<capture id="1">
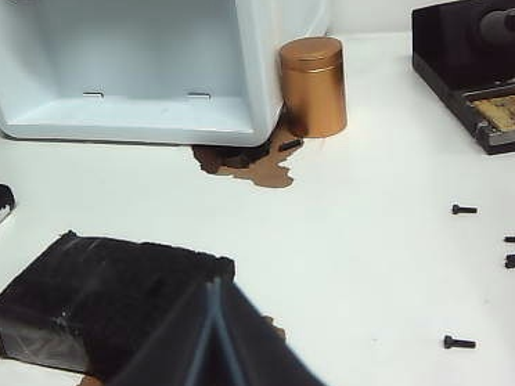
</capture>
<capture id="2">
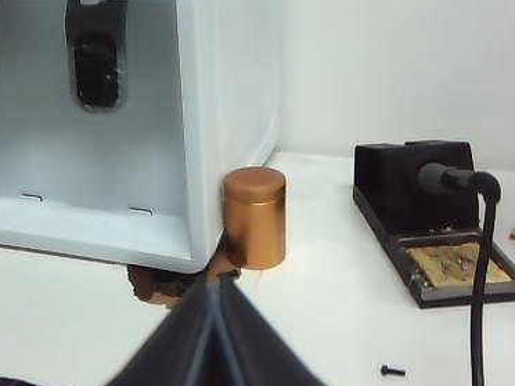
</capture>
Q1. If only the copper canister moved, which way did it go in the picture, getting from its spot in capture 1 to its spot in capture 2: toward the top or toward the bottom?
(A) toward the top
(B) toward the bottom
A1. (B) toward the bottom

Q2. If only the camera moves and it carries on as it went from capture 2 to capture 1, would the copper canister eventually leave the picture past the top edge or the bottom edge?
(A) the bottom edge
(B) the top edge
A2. (B) the top edge

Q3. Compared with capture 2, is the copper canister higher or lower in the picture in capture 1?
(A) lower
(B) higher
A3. (B) higher

